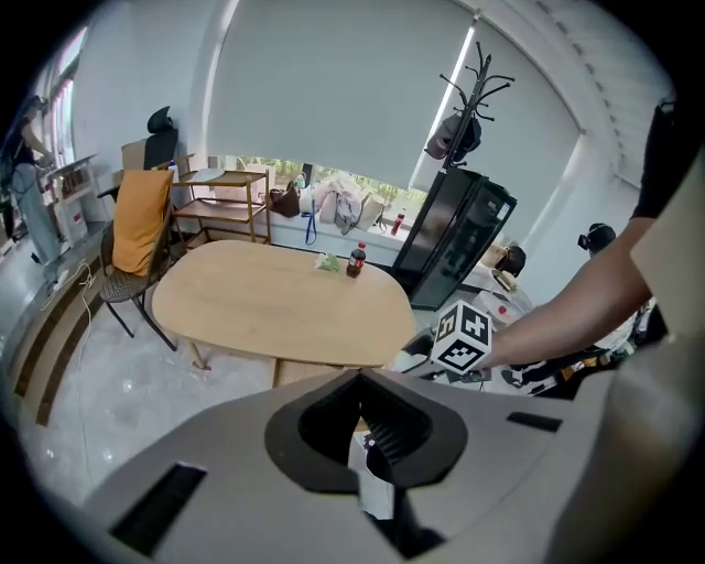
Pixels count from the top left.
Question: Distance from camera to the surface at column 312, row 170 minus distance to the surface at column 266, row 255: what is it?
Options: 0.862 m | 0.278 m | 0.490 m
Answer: 0.490 m

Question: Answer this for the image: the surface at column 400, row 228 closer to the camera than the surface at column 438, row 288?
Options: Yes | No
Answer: No

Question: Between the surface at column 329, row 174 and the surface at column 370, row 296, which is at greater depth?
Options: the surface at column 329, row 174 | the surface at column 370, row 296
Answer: the surface at column 329, row 174

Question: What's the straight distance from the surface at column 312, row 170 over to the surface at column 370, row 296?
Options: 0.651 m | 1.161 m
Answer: 1.161 m

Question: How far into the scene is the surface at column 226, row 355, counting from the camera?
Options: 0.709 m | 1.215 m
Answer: 0.709 m

